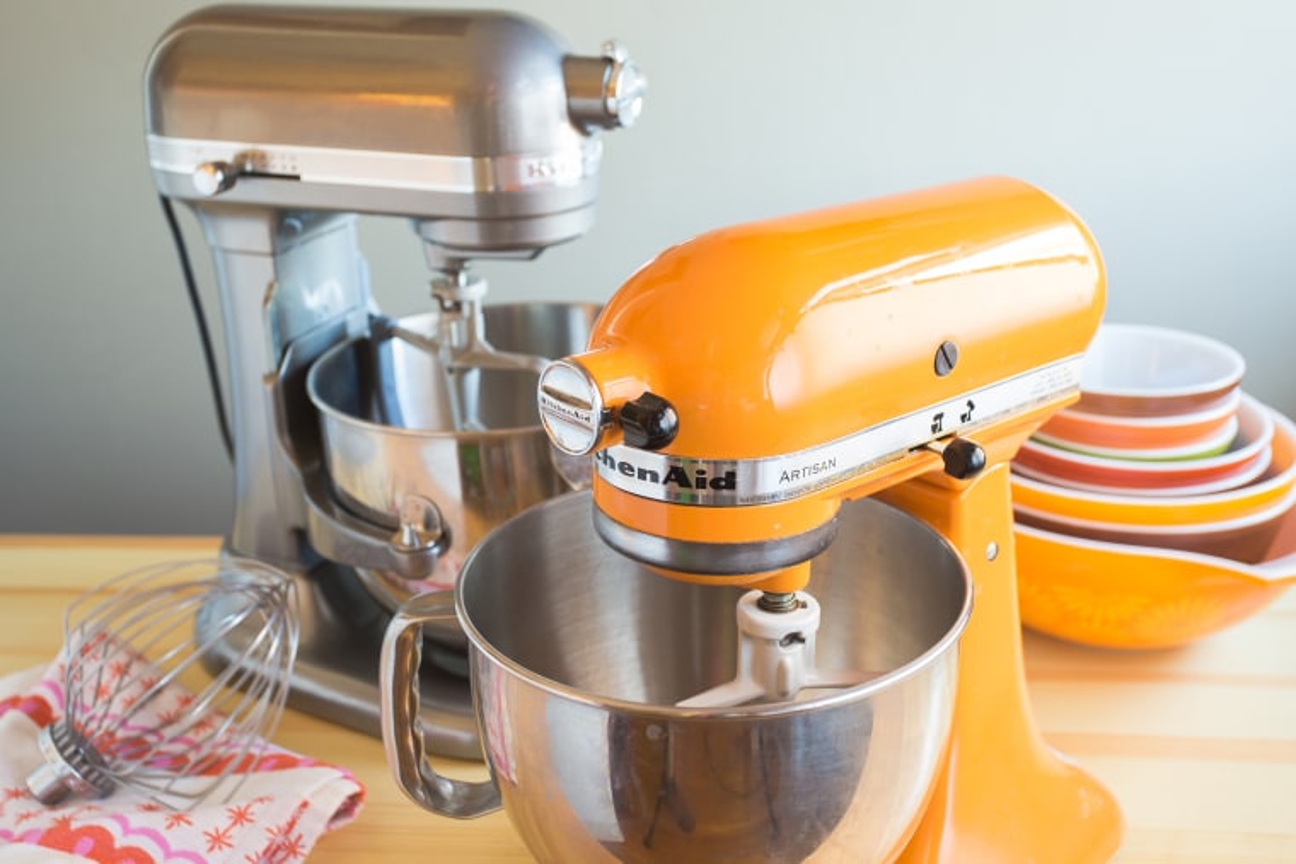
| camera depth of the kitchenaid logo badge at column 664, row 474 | 91.4 centimeters |
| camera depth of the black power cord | 144.0 centimeters |
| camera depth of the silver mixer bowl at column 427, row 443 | 117.2 centimeters |
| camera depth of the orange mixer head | 91.4 centimeters |
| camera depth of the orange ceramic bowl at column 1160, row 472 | 128.2 centimeters |
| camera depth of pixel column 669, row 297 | 91.0 centimeters |
